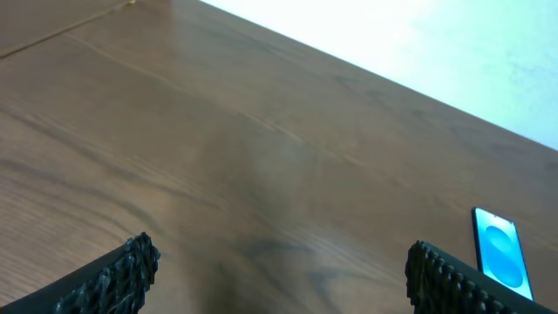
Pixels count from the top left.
point (205,229) depth estimate (inches) = 14.2
farther one between point (165,63) and point (18,140) = point (165,63)
depth at point (57,181) (inches) = 13.9
